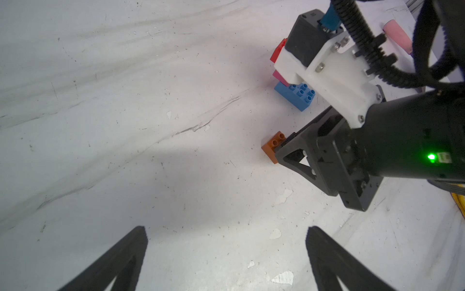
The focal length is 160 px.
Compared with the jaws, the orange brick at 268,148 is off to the right.
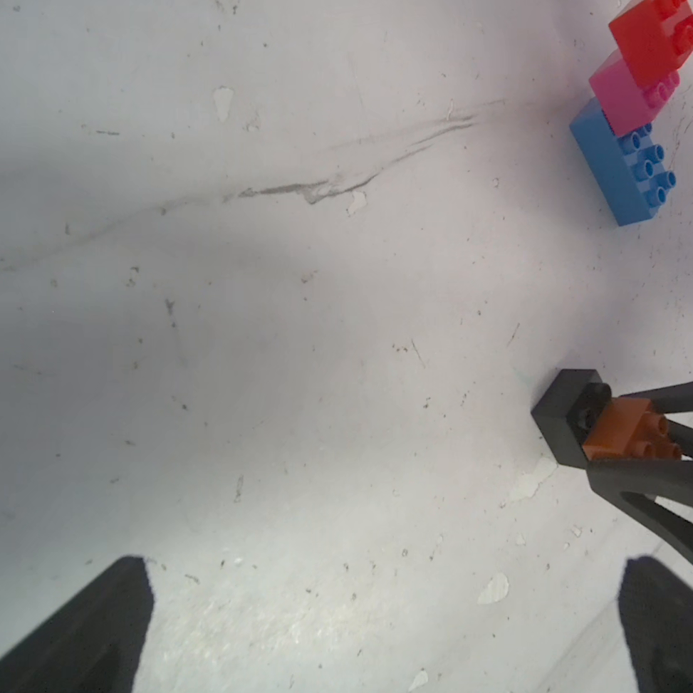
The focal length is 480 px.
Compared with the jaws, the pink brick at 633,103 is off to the right.
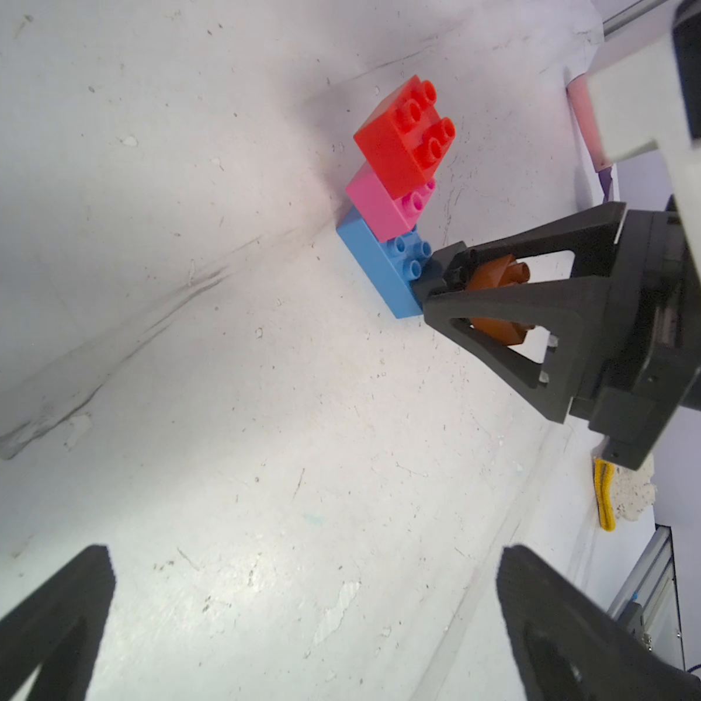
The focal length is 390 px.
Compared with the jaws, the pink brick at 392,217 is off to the right.
